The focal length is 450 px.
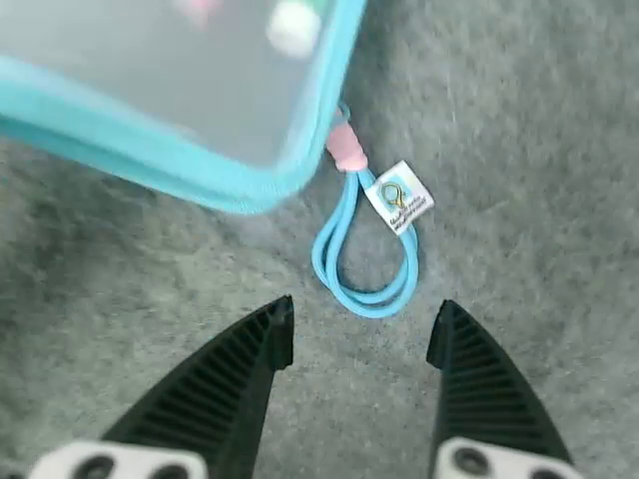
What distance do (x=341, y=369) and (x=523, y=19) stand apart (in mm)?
208

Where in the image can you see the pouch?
[150, 89]

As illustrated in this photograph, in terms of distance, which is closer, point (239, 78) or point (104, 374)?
point (239, 78)

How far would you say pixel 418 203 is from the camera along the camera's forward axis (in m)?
0.241

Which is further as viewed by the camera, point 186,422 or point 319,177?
point 319,177

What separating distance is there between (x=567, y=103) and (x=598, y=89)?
18mm

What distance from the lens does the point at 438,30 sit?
0.226 metres

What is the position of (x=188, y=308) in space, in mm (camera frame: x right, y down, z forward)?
(-77, 38, 246)

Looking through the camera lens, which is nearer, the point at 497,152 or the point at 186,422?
the point at 186,422

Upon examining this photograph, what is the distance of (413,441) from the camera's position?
10.57 inches

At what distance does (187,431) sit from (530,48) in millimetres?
235

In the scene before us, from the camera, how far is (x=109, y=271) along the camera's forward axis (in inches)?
9.45

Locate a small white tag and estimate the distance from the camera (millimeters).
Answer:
(397, 198), 239 millimeters

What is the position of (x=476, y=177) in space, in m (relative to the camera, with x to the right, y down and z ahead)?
(0.078, -0.033, 0.240)

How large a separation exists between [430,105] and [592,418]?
21.0cm

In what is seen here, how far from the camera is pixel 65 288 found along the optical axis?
0.241 meters

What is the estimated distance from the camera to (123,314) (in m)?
0.245

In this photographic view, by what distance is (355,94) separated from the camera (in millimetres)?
229

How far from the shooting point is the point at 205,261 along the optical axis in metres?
0.241
